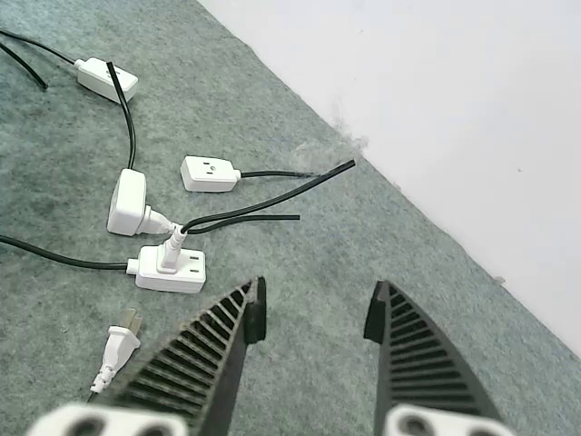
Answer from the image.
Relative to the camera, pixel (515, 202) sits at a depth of 52.7 cm.
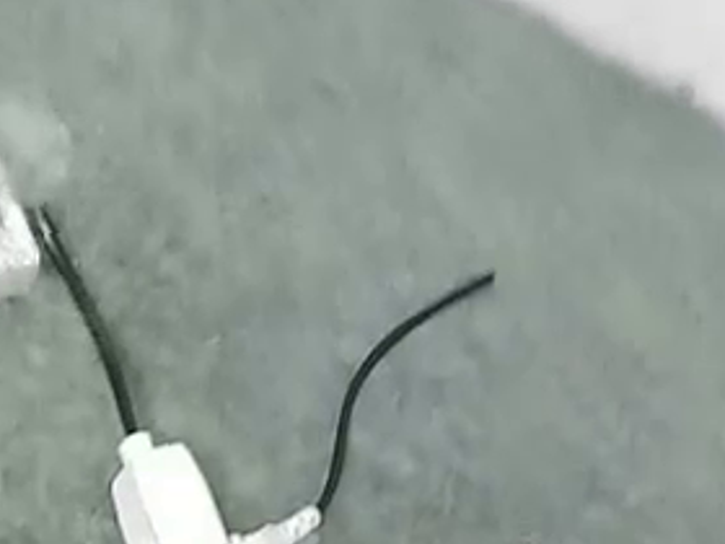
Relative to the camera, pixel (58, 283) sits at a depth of 39.3 cm.
